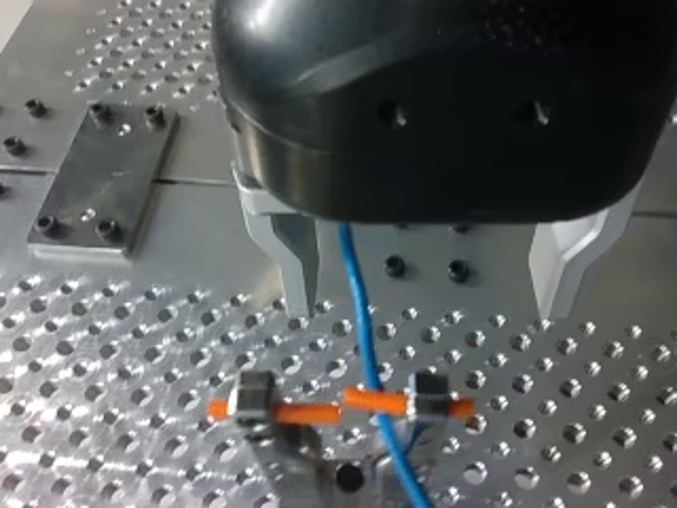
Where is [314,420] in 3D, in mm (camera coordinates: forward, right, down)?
(98, -4, 25)

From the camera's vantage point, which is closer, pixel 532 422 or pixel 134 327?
pixel 532 422

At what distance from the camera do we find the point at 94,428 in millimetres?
271

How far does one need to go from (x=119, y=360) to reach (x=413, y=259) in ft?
0.462

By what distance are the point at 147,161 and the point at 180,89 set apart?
6.2 centimetres

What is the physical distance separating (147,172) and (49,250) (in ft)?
0.202

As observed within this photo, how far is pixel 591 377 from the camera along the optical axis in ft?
0.882

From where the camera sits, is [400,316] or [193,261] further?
[193,261]

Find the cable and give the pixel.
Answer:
(362, 314)

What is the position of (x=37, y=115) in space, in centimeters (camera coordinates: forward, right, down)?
(37.9, -17.0, -7.8)

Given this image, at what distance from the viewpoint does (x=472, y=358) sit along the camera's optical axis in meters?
0.277

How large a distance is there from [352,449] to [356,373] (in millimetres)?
33

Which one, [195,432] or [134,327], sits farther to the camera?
[134,327]

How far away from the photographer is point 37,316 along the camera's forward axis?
30.3 cm

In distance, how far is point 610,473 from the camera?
0.245 m

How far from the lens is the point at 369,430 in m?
0.262

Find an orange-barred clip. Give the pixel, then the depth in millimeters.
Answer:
[375,403], 99 millimeters

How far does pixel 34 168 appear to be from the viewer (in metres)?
0.357

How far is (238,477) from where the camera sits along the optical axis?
0.256 meters
